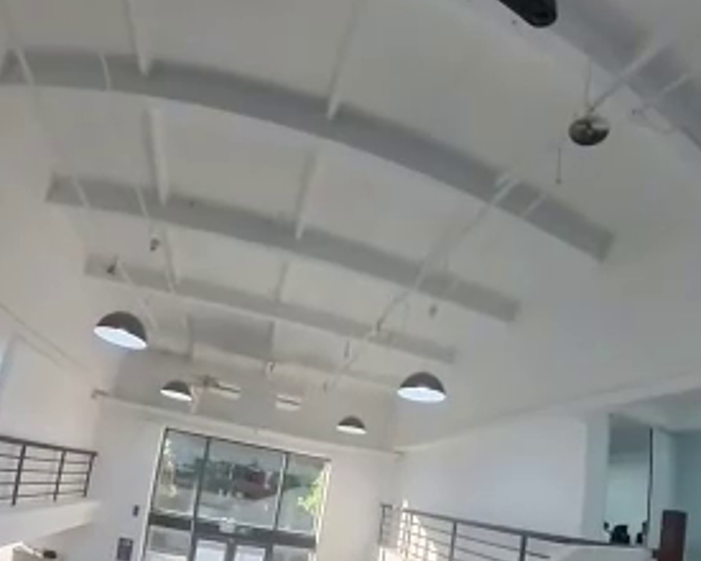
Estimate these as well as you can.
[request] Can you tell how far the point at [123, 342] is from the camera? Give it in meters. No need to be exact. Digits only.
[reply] 2.66
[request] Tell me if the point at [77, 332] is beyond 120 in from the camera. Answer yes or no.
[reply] Yes
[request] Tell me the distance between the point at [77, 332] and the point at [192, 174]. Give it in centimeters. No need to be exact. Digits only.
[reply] 264
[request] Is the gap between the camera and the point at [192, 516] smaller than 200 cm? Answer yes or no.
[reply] No
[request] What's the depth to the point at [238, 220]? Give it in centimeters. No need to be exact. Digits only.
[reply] 328
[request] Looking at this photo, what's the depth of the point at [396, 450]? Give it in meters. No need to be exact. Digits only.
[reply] 5.39
